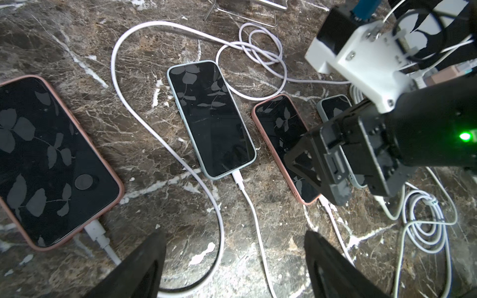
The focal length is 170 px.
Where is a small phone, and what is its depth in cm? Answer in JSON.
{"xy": [221, 139], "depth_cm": 21.4}
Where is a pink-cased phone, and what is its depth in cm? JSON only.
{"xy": [280, 165], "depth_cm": 23.0}
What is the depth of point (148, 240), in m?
0.083
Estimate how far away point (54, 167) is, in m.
0.154
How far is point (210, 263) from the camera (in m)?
0.178
